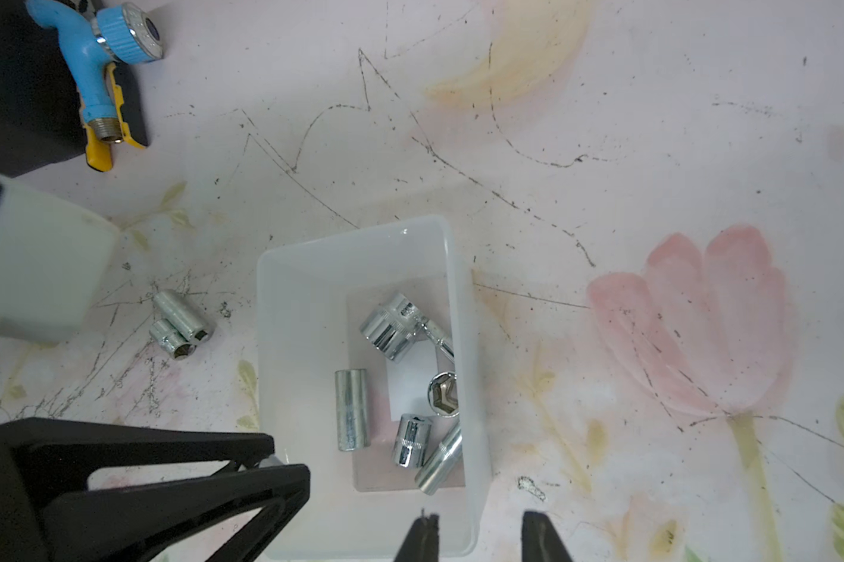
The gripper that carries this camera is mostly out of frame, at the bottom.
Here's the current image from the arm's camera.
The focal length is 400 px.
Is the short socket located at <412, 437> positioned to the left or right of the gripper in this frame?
left
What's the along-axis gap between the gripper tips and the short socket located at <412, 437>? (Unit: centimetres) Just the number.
11.8
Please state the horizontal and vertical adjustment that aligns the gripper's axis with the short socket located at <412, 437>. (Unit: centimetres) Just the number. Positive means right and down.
-3.9, 8.2
